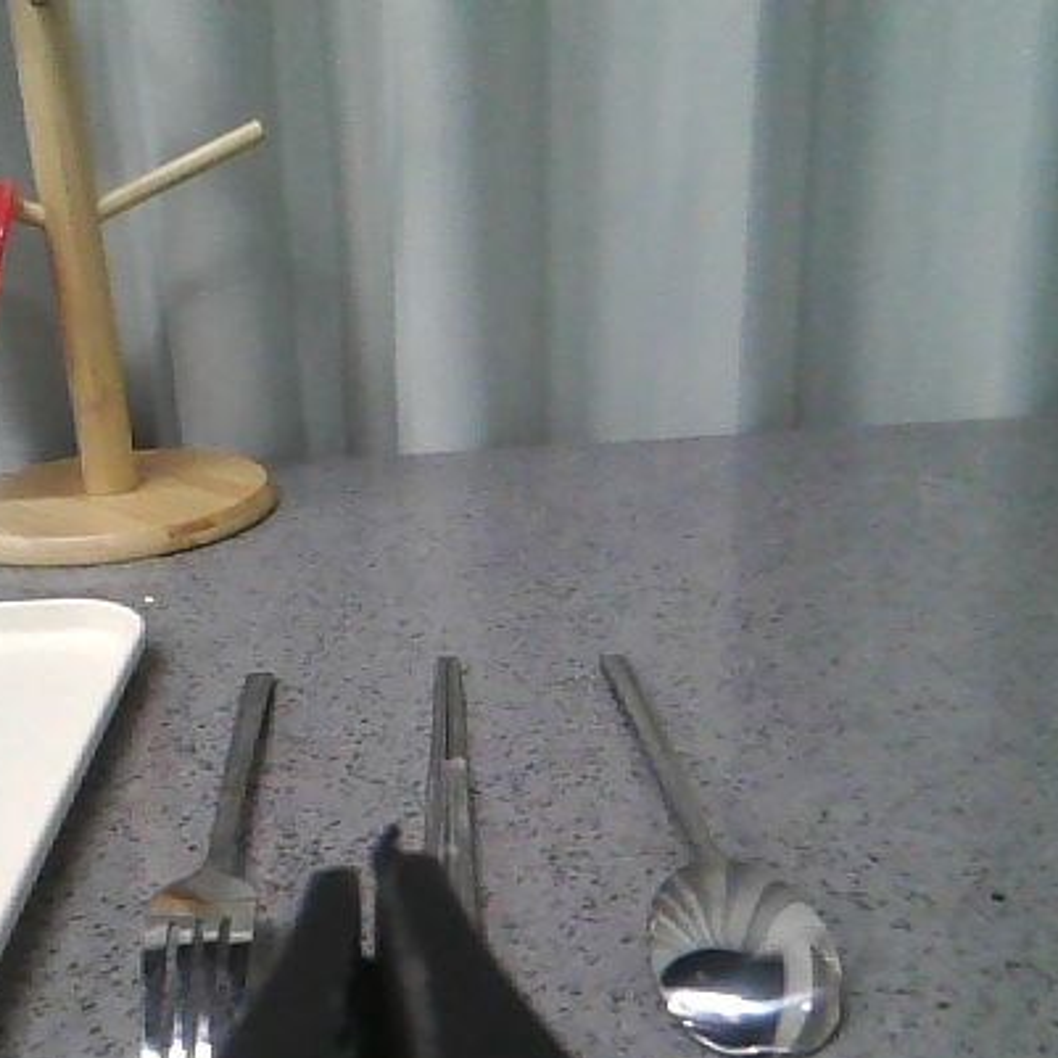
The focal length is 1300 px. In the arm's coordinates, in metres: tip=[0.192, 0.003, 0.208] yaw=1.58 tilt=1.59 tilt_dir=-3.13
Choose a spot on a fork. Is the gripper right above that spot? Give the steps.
Fork: at (199, 916)
Where the gripper would land: below the picture
Error right in the picture ~ -0.046 m
Error up in the picture ~ 0.135 m
Picture right, in the arm's axes = (cos(yaw), sin(yaw)) = (cos(1.58), sin(1.58)) = (-0.009, 1.000)
Picture up, in the arm's axes = (-sin(yaw), cos(yaw)) = (-1.000, -0.009)
Move = error right * picture right + error up * picture up = -0.046 * (-0.009, 1.000) + 0.135 * (-1.000, -0.009) = (-0.135, -0.047) m
New position = tip + move = (0.192, 0.003) + (-0.135, -0.047) = (0.057, -0.044) m
Length of the move = sqrt((-0.135)**2 + (-0.047)**2) = 0.143 m
Lined up (within 0.02 m)? 0.143 >= 0.02, so no
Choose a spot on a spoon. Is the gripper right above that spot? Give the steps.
Spoon: at (745, 961)
Where the gripper would land: below the picture
Error right in the picture ~ 0.064 m
Error up in the picture ~ 0.123 m
Picture right, in the arm's axes = (cos(yaw), sin(yaw)) = (cos(1.58), sin(1.58)) = (-0.009, 1.000)
Picture up, in the arm's axes = (-sin(yaw), cos(yaw)) = (-1.000, -0.009)
Move = error right * picture right + error up * picture up = 0.064 * (-0.009, 1.000) + 0.123 * (-1.000, -0.009) = (-0.124, 0.063) m
New position = tip + move = (0.192, 0.003) + (-0.124, 0.063) = (0.068, 0.066) m
Length of the move = sqrt((-0.124)**2 + 0.063**2) = 0.139 m
Lined up (within 0.02 m)? 0.139 >= 0.02, so no
